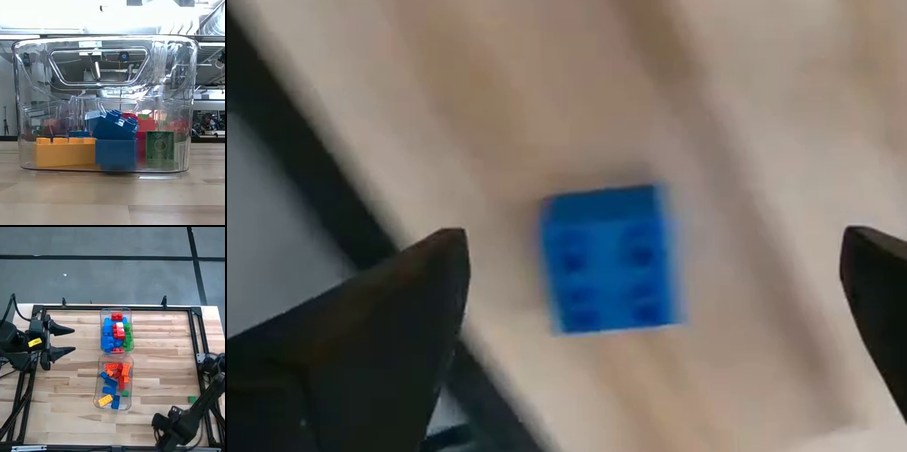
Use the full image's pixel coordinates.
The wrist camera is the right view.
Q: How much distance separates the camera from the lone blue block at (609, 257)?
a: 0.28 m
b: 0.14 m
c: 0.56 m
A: b
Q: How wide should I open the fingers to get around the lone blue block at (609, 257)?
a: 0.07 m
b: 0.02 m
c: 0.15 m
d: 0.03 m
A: d
